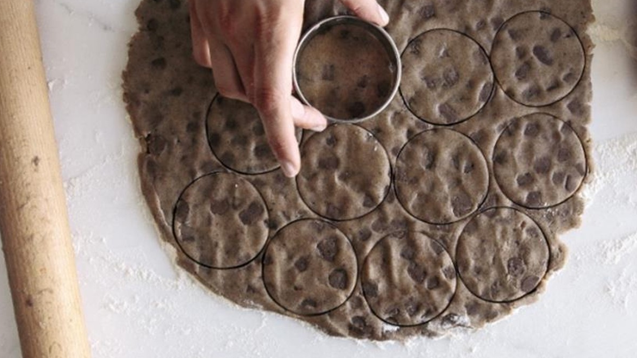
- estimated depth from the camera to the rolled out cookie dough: 67.3 centimetres
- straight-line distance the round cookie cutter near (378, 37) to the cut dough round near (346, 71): 2.6 centimetres
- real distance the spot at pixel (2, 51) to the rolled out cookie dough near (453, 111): 25.1 centimetres
